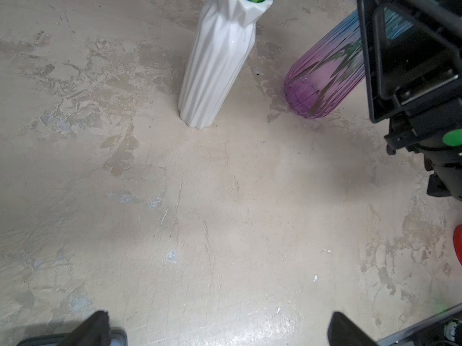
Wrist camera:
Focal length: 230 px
Q: Does the TCP fall short of the white vase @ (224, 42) after 400mm along its heading? Return JSON.
A: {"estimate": false}
Q: Distance and direction, both horizontal and vertical, from the gripper's aim to the white vase, in millimetres? Return JSON. Positive means right and up.
A: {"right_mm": 3, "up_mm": 113}
